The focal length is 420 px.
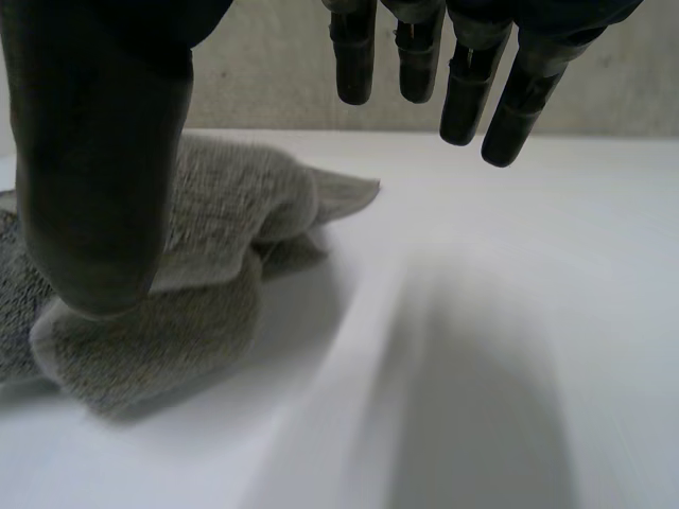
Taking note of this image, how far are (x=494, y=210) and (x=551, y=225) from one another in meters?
0.053

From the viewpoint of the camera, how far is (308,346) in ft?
0.896

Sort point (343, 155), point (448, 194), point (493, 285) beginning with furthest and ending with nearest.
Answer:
point (343, 155) → point (448, 194) → point (493, 285)

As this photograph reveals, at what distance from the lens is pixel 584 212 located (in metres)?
0.398

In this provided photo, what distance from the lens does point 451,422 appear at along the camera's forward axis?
221 millimetres

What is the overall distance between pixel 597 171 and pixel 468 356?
14.61 inches

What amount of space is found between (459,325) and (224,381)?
0.155 meters

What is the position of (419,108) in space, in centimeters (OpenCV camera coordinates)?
(13.9, -23.6, 69.0)

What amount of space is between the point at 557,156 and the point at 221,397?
52.1 centimetres

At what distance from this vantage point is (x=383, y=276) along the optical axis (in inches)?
12.87

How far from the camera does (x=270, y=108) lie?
775 mm

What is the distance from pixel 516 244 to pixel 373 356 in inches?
6.79

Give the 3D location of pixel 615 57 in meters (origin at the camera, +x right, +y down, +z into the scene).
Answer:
(0.390, -0.269, 0.576)

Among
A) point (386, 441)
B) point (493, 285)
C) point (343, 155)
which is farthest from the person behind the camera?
point (343, 155)

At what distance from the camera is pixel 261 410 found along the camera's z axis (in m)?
0.236

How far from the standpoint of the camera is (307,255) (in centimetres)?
35.0

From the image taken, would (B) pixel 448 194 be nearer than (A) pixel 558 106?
Yes

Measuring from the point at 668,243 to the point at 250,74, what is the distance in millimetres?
672

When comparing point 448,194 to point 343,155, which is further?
point 343,155

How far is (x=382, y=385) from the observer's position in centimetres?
24.4

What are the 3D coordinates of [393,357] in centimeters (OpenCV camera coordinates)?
(3.5, 6.6, 25.9)

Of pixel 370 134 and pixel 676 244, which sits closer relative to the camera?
pixel 676 244

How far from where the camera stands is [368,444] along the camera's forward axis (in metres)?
0.215
